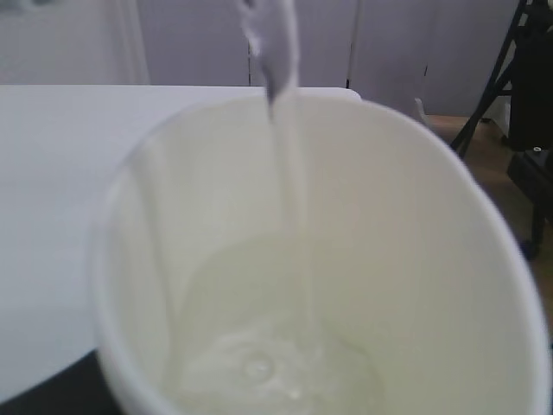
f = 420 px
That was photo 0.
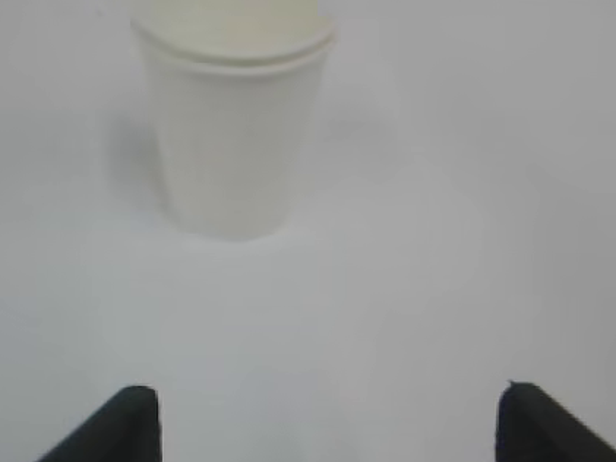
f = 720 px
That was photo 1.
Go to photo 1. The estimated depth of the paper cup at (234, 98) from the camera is 0.24 m.
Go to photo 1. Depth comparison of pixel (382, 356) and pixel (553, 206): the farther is pixel (553, 206).
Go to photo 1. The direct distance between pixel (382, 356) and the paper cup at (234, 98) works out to 0.10 m.
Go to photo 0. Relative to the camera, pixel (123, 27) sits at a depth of 1.29 m.
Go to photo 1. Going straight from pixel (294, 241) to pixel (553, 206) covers 0.12 m.
